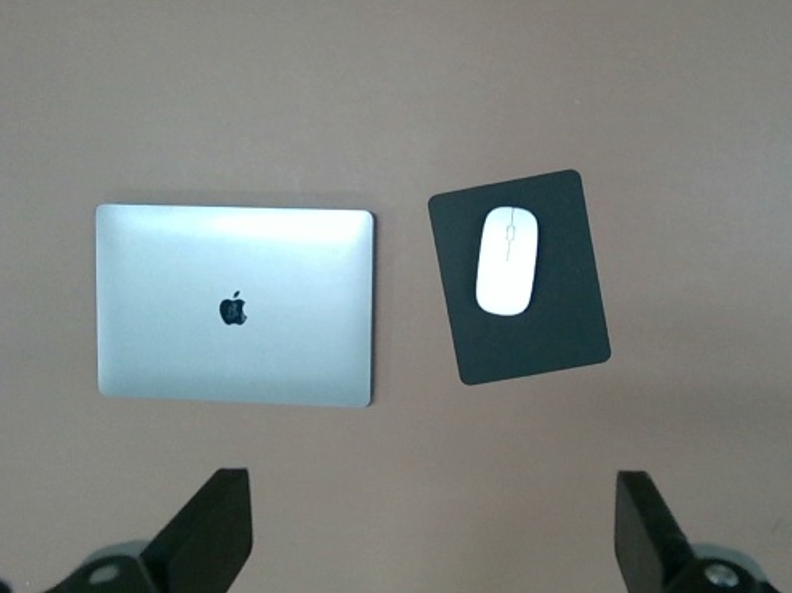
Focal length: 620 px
To fill a windowsill from end to end, which would you need a greater number of, the silver laptop or the white mouse?
Answer: The white mouse
Is the silver laptop closest to the left or right edge of the photo?
Answer: Left
Quick one: tapping the white mouse to move it nearer the silver laptop. right or left side, as seen in the image?
Answer: Right
In a largest-first ranking, would it be wrong to place the white mouse behind the silver laptop?
Answer: No
